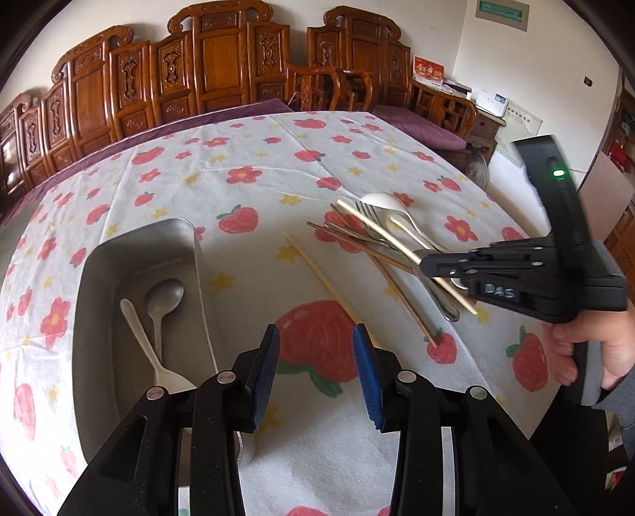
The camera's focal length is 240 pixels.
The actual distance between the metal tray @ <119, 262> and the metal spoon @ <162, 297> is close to 0.064m.
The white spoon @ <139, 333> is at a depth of 0.163m.
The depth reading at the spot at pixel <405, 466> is 0.042m.
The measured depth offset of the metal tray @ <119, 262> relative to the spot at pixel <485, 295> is 0.063m.
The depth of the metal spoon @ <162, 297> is 0.199m.
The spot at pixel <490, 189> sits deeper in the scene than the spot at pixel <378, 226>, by 1.161m.
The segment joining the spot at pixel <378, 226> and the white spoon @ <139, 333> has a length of 0.272m.
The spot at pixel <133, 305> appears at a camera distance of 0.184m.
